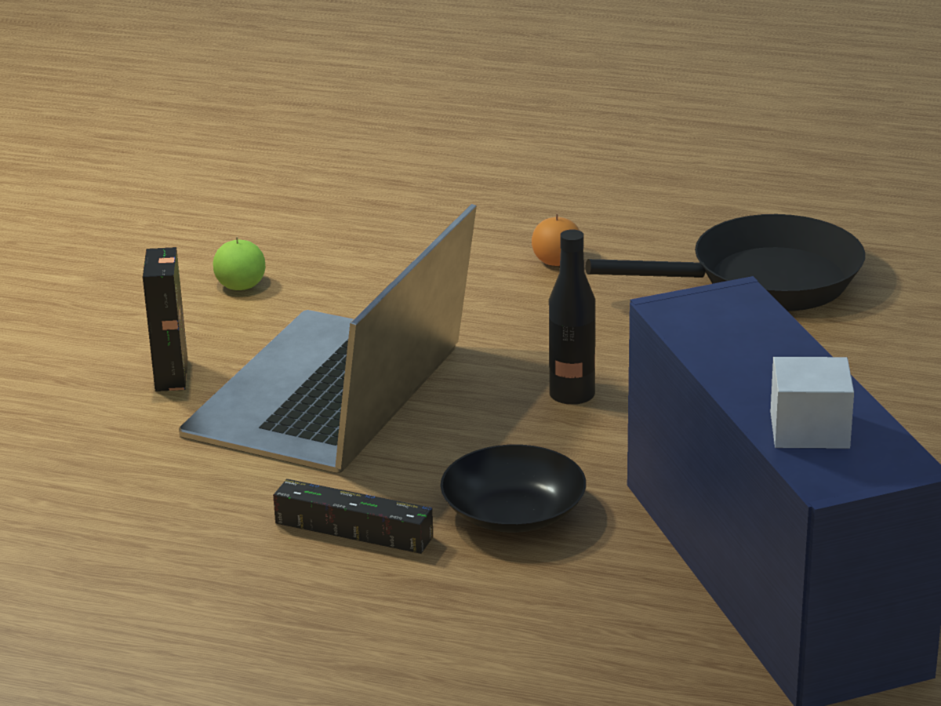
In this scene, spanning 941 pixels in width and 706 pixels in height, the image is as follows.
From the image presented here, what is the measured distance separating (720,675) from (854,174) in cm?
129.2

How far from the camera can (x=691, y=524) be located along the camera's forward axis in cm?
249.6

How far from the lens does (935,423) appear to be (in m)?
2.787

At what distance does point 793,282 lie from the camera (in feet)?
10.236

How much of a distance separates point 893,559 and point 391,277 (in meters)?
1.125

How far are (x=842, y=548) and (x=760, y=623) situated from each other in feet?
0.599

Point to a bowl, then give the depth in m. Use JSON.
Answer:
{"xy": [513, 487], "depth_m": 2.674}

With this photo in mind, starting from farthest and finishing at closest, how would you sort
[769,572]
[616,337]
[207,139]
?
[207,139], [616,337], [769,572]

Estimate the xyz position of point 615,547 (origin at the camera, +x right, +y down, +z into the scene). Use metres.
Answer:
(0.170, 0.227, 2.566)

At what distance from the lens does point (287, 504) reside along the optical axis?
2.603 m

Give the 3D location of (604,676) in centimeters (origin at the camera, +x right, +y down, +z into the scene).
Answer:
(14.3, 34.7, 235.6)

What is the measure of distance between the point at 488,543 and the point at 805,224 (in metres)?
0.883

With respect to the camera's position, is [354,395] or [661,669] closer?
[661,669]

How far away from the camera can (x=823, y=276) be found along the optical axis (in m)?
3.132

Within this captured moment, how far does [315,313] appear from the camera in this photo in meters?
3.056

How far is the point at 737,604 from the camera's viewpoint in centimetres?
240.5

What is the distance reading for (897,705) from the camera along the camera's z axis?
2.302 metres

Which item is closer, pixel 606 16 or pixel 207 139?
pixel 207 139
